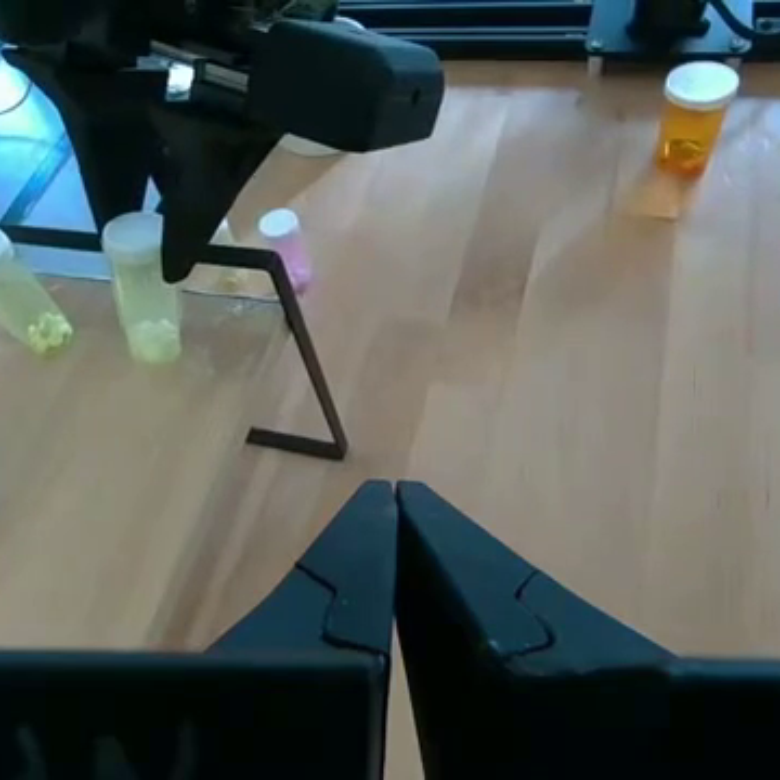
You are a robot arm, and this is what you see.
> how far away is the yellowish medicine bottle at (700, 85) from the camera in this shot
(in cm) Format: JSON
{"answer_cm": 47}
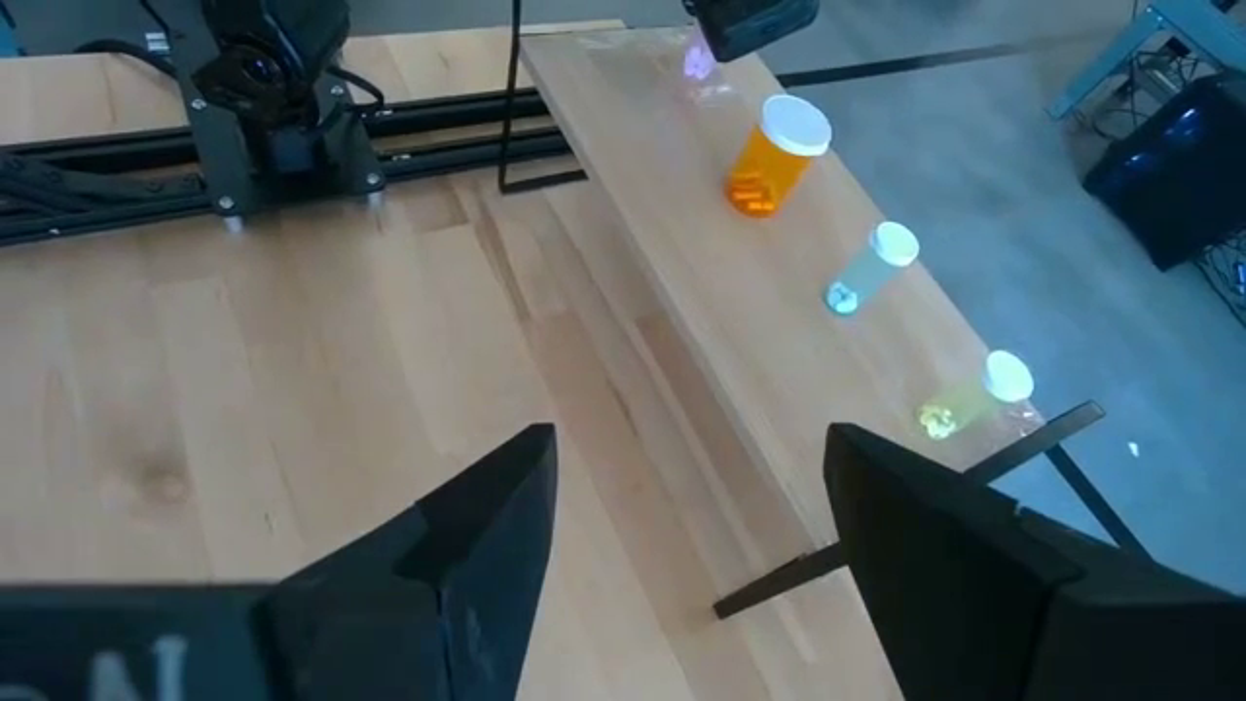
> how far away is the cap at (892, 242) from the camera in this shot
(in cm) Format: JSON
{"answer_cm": 35}
